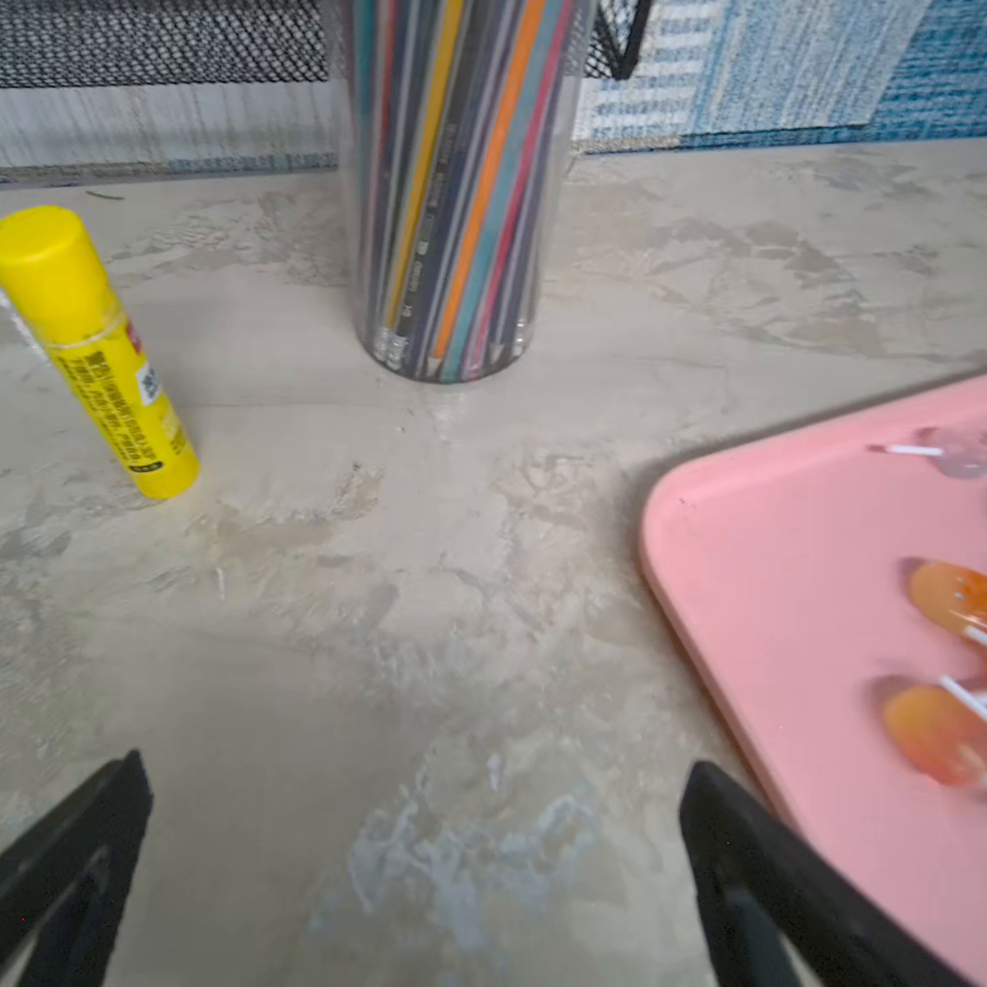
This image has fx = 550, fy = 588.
You're trying to reach the yellow glue stick. Move left or right? Tell me briefly.
Answer:
left
From the end effector's own viewpoint, up or down to point at the yellow glue stick? Tell me briefly.
Answer:
Up.
How far forward along the gripper's axis does the yellow glue stick sit relative to the gripper's fingertips? Tell me briefly.
Answer:
3.7 inches in the pointing direction.
